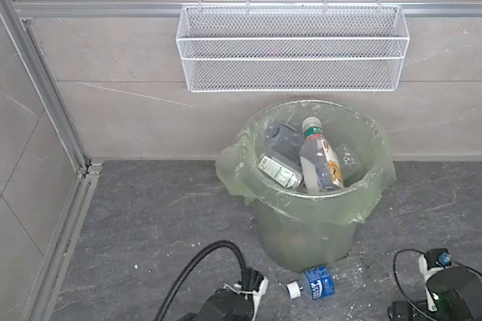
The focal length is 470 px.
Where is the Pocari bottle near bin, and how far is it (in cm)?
(319, 283), 93.8 cm
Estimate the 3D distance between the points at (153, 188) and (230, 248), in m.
0.56
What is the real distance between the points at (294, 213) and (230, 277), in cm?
27.0
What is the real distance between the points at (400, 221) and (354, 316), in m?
0.28
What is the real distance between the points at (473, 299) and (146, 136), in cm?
88.0
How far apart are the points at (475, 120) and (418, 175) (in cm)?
19.3
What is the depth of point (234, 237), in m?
1.08
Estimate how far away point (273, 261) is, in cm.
103.2
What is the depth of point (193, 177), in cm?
119.6
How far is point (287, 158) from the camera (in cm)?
94.1
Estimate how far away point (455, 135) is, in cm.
119.6
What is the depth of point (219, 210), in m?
1.13
